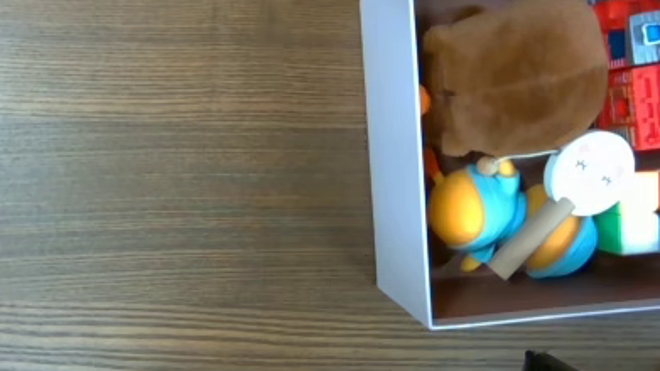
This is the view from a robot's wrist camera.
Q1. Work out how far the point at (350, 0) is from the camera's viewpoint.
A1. approx. 36.0 cm

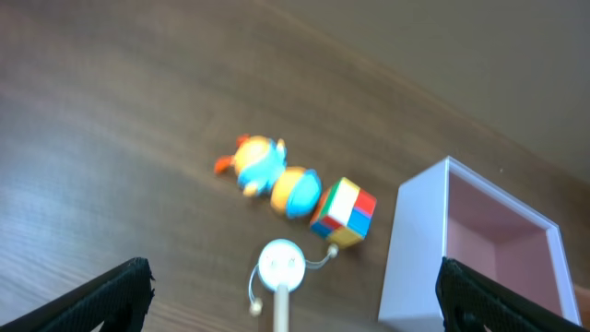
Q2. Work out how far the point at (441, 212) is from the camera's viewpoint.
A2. approx. 32.1 cm

